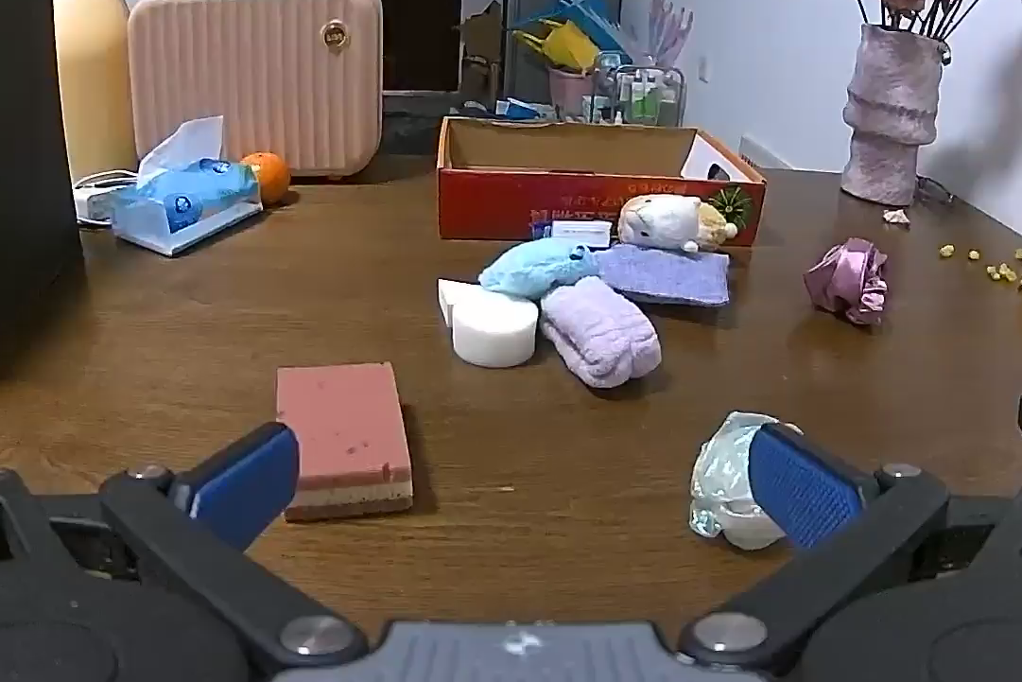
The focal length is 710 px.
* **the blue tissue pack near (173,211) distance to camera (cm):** 59.6
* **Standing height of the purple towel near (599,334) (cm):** 4.7
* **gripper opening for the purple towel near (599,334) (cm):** 5.9
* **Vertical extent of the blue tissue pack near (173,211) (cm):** 6.3
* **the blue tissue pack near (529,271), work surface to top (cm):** 6.6
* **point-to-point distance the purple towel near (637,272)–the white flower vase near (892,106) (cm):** 51.7
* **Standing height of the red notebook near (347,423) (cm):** 3.3
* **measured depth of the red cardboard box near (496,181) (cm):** 66.0
